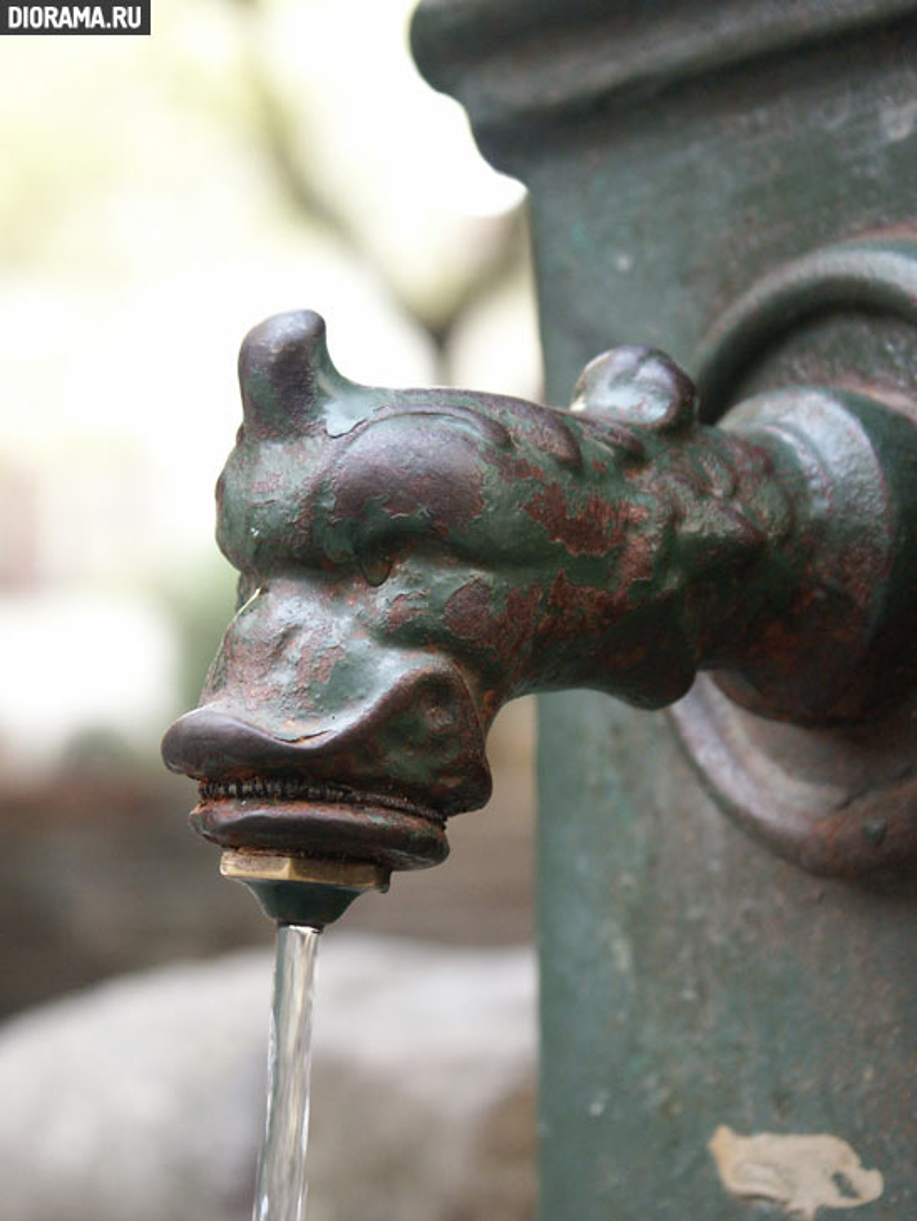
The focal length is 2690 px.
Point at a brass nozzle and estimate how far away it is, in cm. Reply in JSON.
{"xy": [303, 883], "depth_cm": 42.3}
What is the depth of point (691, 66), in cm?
55.0
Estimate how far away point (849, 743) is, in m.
0.509
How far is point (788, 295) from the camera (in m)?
0.518
